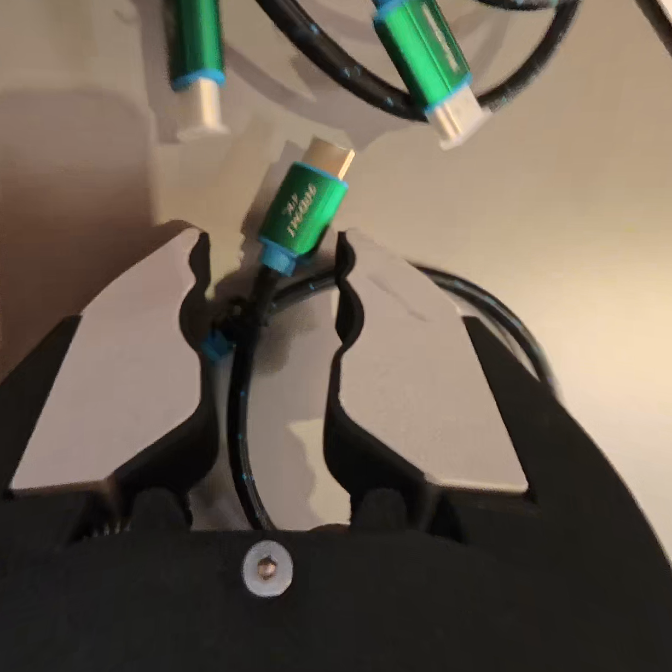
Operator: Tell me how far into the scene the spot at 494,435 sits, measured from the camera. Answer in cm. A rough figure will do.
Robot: Roughly 8 cm.
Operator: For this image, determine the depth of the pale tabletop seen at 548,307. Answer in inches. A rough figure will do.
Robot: Roughly 8 in.
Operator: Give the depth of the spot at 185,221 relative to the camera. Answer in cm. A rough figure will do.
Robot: Roughly 14 cm.
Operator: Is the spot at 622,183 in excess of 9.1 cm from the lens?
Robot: Yes.
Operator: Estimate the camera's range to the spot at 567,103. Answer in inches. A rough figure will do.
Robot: Roughly 7 in.
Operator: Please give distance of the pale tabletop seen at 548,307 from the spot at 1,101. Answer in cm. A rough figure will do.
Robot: Roughly 21 cm.
